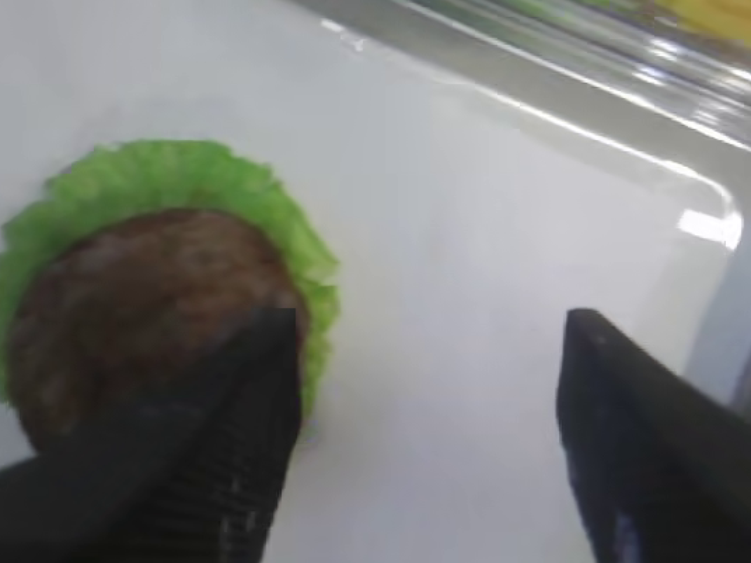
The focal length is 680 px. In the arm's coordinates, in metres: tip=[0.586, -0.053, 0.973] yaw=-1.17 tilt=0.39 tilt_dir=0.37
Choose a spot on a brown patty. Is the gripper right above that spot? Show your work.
Brown patty: at (139, 297)
Going straight down, the gripper lands at: (425, 291)
Error right in the image ~ -0.084 m
Error up in the image ~ 0.003 m
Image right, in the arm's axes = (cos(yaw), sin(yaw)) = (cos(-1.17), sin(-1.17)) = (0.390, -0.921)
Image up, in the arm's axes = (-sin(yaw), cos(yaw)) = (0.921, 0.390)
Move = error right * image right + error up * image up = -0.084 * (0.390, -0.921) + 0.003 * (0.921, 0.390) = (-0.030, 0.079) m
Target = tip + move = (0.586, -0.053) + (-0.030, 0.079) = (0.556, 0.026) m
Distance to move = sqrt((-0.030)**2 + 0.079**2) = 0.085 m
Lined up (within 0.02 m)? 0.085 >= 0.02, so no
